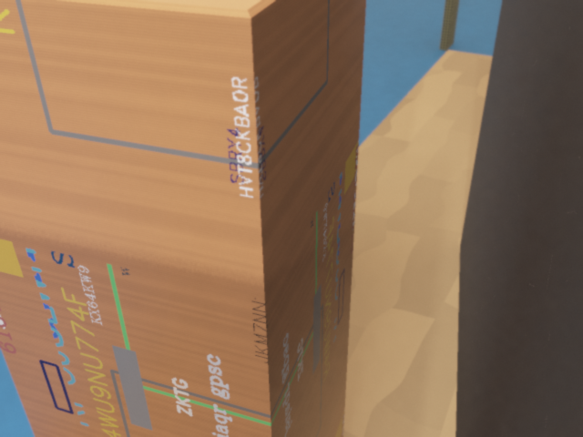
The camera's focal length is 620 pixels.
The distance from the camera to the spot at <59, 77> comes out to 98 millimetres.
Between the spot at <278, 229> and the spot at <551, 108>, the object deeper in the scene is the spot at <551, 108>.
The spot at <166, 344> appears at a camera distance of 126 millimetres.
